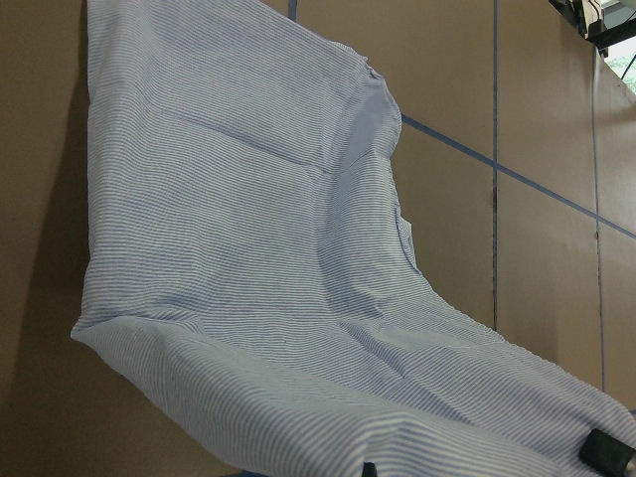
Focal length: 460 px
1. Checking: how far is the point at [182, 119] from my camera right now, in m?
I'd say 0.378m.
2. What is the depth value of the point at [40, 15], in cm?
The depth is 31.9cm.
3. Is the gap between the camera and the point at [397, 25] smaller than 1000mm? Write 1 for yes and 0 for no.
1
